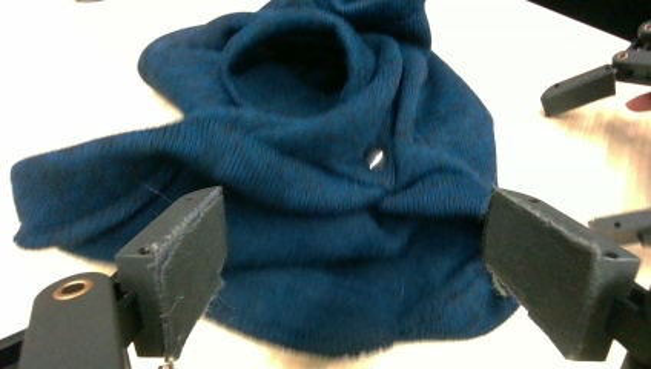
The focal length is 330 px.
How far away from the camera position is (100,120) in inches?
7.80

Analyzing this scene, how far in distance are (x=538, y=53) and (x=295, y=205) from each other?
10.36 inches

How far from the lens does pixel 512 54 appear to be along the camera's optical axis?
27.9 cm

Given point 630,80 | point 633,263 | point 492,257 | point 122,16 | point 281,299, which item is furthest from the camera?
point 122,16

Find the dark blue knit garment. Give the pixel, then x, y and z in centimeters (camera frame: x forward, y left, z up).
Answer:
[323, 177], at (16.3, 0.1, 0.4)

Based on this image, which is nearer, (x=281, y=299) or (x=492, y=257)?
(x=492, y=257)

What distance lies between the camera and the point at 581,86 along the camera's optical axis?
0.217 meters

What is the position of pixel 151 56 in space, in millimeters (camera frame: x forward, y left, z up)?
(204, 108, 79)

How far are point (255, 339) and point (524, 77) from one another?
0.890ft

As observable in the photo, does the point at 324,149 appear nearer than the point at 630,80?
Yes

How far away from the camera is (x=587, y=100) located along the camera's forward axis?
0.225m

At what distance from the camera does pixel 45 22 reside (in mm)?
236

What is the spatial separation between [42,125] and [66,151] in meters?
0.059

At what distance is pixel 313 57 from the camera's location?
20.5 cm

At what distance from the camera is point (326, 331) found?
0.145 metres

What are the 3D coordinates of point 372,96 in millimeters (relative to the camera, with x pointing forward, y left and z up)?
(170, -24, 45)

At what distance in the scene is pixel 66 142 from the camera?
188mm

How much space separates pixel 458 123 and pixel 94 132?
0.699 ft
